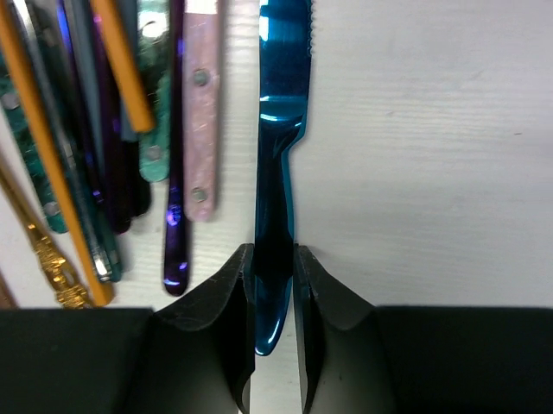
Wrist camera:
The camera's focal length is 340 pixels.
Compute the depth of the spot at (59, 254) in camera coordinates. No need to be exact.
Around 16 centimeters
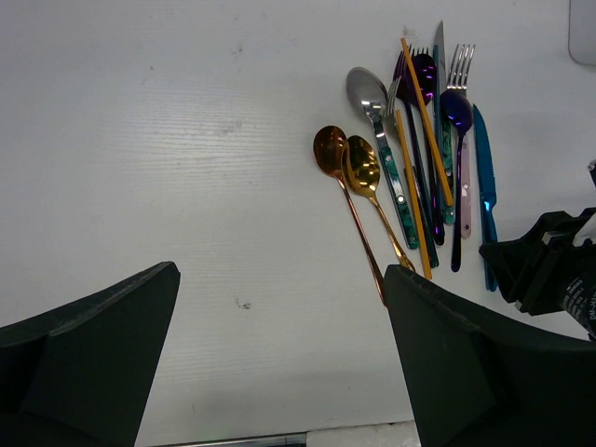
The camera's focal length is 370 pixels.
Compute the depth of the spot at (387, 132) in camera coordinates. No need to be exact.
Around 40 centimeters
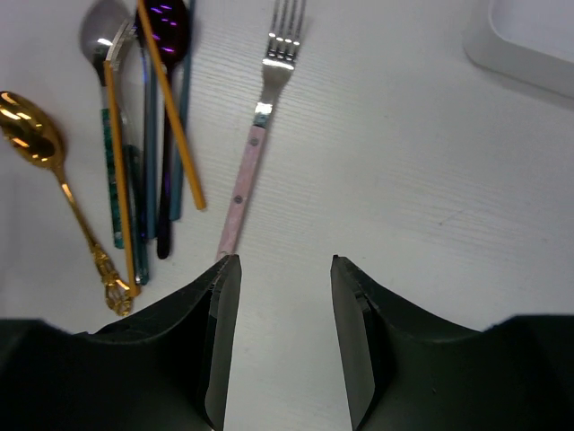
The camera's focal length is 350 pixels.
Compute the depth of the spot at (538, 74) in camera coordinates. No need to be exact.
Around 24 centimeters
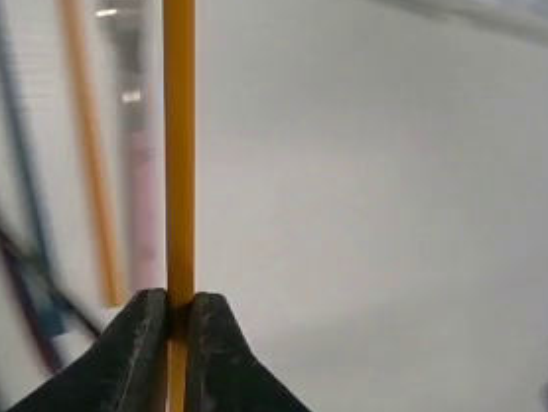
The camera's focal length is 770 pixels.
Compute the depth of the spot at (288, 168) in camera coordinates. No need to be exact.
Around 43 centimeters
